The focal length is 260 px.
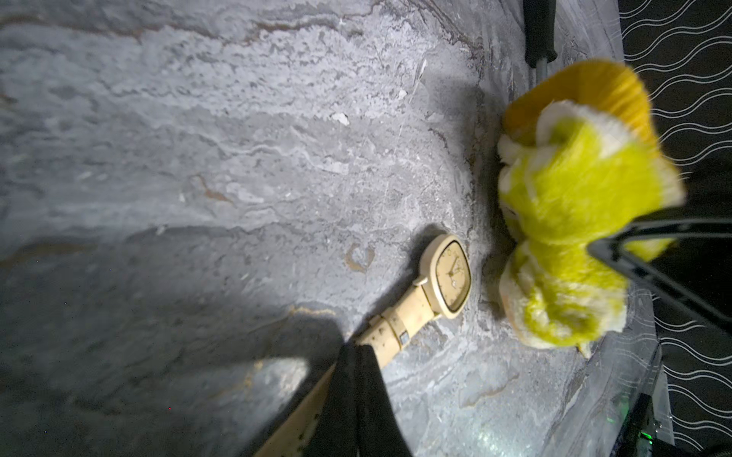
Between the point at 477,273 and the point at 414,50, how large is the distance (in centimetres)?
11.8

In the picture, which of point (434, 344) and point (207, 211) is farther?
point (434, 344)

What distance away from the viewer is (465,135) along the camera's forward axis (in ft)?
0.490

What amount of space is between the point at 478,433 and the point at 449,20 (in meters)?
0.218

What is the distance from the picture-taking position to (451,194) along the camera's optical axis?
0.139 metres

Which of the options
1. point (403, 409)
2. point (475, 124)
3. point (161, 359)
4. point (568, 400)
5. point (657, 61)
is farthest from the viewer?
point (657, 61)

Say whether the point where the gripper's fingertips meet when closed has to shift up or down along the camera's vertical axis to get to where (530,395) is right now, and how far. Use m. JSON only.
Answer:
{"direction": "down", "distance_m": 0.065}

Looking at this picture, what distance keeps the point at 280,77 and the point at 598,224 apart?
0.476ft

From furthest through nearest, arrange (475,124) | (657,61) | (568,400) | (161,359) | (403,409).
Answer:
(657,61) → (568,400) → (475,124) → (403,409) → (161,359)

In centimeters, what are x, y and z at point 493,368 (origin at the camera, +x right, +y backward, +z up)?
(7.9, -15.2, -8.5)

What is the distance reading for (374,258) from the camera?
10.7 centimetres

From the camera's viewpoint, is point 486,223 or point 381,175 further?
point 486,223

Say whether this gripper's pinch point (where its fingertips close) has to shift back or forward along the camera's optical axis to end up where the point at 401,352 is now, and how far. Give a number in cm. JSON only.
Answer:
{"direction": "forward", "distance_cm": 1.7}

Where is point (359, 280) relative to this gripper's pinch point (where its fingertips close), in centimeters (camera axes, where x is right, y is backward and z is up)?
(-0.1, -0.7, 2.6)

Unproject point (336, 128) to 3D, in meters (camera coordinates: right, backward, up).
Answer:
(-0.010, -0.100, 0.032)

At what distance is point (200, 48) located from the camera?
76 millimetres

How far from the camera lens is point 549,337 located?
0.444 feet

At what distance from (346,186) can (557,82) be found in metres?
0.129

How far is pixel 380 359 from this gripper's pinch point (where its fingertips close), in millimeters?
8

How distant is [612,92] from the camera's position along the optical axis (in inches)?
4.56

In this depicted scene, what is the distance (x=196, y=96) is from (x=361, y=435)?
0.315 ft

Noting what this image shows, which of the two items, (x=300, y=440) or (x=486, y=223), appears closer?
(x=300, y=440)

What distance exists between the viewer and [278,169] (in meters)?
0.087

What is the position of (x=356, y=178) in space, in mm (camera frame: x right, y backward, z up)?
(-2, -105, 14)

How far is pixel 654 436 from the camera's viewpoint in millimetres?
335

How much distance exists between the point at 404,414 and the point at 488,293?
8.1cm

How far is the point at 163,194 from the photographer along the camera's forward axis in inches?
2.72
